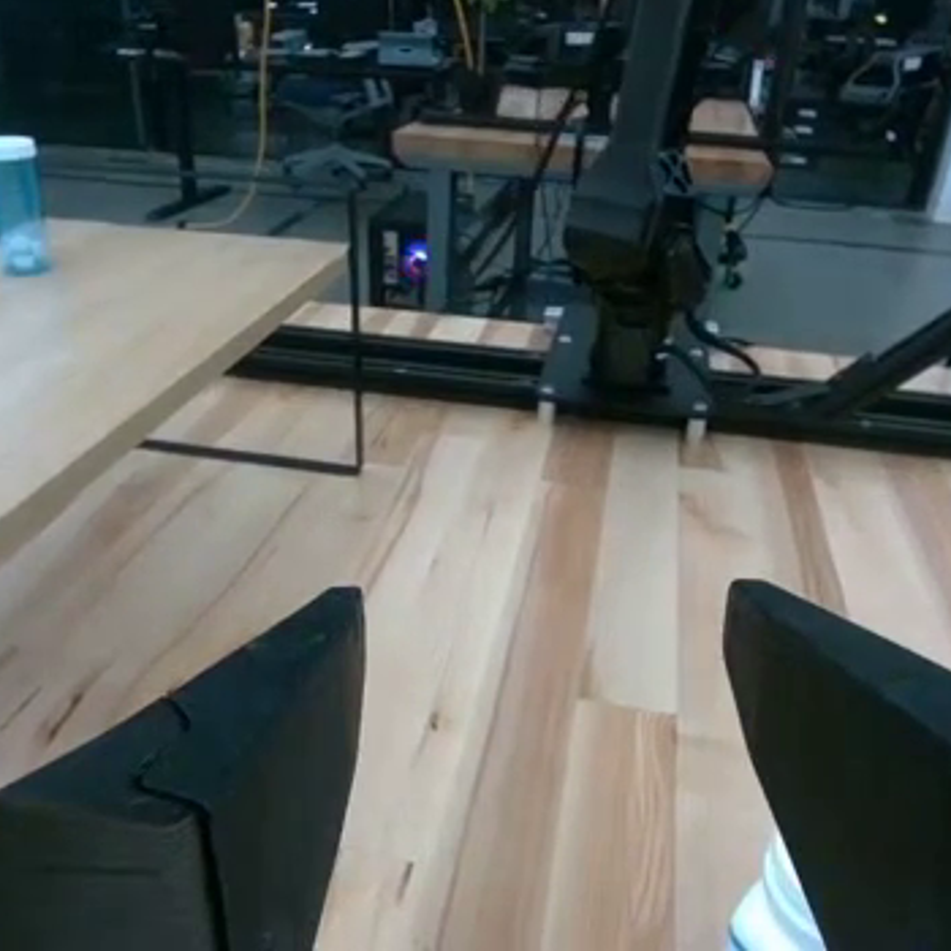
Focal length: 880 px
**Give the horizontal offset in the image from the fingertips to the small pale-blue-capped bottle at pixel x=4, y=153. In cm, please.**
22.3 centimeters left.

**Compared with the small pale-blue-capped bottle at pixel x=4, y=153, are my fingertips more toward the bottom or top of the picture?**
Bottom.

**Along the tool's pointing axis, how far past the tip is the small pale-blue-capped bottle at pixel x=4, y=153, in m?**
0.331 meters.

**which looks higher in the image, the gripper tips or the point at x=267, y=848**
The gripper tips.

